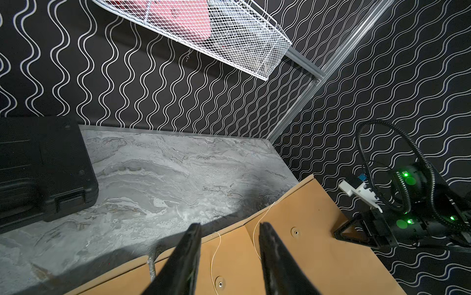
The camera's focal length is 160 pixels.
<question>Let me know the depth of the black case @ [48, 180].</question>
<answer>I'd say 258 mm.</answer>
<question>The black case @ [48, 180] is on the left or the right of the end effector?</question>
<answer>Looks like left.</answer>
